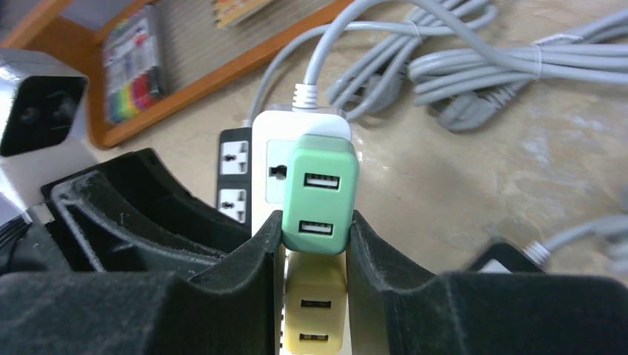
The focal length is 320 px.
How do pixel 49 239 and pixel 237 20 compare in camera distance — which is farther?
pixel 237 20

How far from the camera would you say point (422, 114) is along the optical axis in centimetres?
27.7

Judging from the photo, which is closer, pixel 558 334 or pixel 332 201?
pixel 558 334

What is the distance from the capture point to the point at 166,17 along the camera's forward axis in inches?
17.45

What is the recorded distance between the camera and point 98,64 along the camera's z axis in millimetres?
468

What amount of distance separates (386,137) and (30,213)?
24.7 centimetres

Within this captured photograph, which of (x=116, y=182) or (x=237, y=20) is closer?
(x=116, y=182)

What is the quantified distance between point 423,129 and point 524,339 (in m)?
0.261

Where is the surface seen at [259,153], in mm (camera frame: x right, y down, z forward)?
(-30, -15, 159)

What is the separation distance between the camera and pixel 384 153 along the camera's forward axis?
0.952 feet

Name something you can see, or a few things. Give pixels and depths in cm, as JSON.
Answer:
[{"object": "green plug", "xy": [320, 196], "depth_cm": 11.6}]

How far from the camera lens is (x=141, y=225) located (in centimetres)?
16.1

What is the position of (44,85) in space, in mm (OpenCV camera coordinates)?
(-129, -46, 148)

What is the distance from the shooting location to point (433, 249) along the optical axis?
266 millimetres

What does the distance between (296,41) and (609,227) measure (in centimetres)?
28.7

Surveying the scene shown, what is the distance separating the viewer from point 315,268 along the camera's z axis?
0.420 ft

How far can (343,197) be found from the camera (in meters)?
0.116

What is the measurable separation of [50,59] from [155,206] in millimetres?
95
